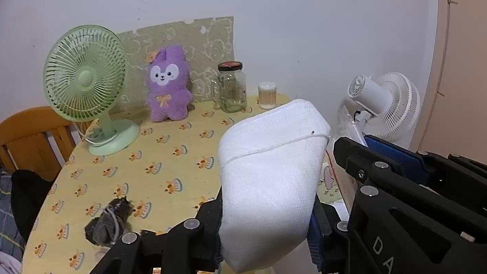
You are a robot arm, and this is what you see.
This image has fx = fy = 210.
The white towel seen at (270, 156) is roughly 1.7 inches across.
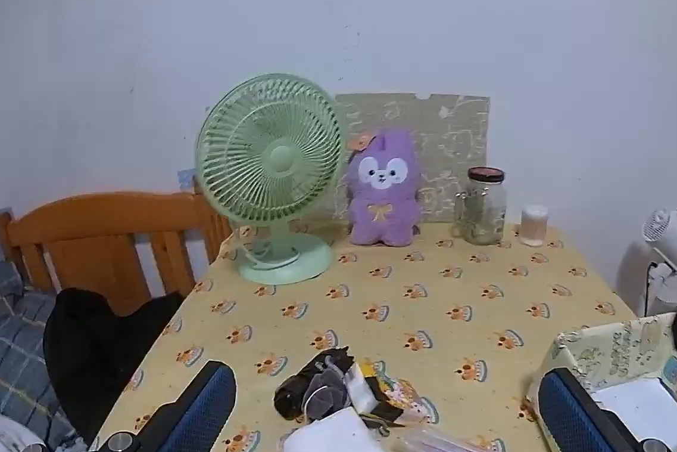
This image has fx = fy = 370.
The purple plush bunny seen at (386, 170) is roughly 5.0 inches across.
